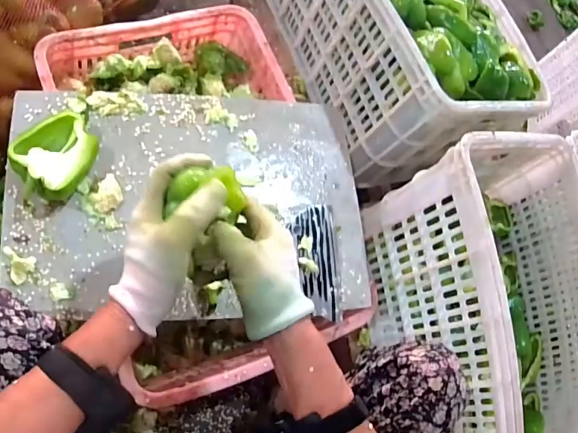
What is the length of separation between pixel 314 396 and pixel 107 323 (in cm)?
17.1

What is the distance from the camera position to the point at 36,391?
27.3cm

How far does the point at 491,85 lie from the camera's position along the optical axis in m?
0.629

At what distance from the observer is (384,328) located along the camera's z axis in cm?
71.4

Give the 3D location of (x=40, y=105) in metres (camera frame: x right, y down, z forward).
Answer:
(-0.305, -0.141, 0.501)

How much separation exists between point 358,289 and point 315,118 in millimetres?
247

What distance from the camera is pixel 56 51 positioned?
562 mm

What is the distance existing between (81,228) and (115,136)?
12.7 cm

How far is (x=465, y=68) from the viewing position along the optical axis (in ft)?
2.007

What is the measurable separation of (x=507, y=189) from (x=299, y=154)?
1.484ft

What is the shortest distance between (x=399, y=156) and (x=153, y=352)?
477 mm

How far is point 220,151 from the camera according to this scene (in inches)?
23.18

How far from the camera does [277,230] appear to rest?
392 millimetres

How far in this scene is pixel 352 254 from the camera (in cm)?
61.0

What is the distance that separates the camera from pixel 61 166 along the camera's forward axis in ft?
1.484

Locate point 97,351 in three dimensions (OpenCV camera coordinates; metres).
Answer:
(-0.136, 0.102, 0.305)

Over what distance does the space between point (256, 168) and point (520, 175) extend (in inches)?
20.50

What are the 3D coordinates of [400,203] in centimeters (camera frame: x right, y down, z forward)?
(16.2, -1.8, 64.7)

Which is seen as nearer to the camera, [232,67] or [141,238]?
[141,238]
